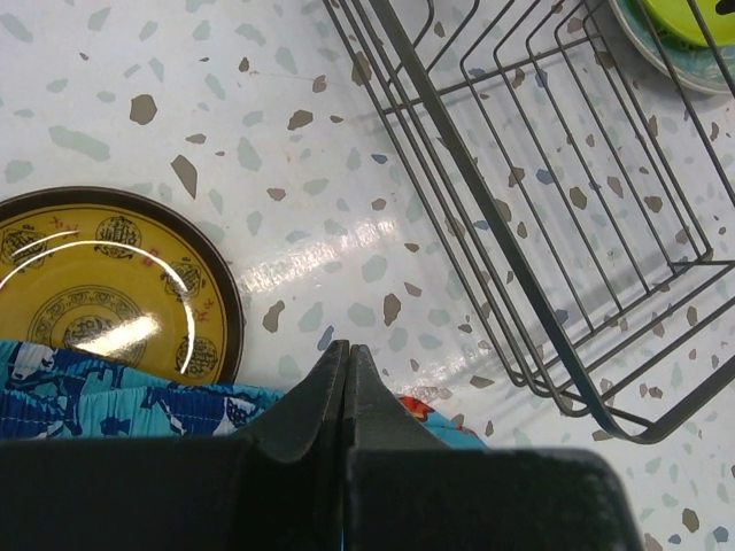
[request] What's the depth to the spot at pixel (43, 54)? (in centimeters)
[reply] About 24.7 centimeters.
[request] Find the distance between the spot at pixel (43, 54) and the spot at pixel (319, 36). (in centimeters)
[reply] About 16.1 centimeters.
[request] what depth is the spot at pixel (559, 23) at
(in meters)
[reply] About 0.354 meters.
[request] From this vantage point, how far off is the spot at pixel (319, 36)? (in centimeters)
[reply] About 29.8 centimeters.
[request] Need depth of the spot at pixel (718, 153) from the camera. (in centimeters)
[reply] About 40.0 centimeters.
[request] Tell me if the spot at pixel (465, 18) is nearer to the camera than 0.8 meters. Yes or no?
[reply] Yes.
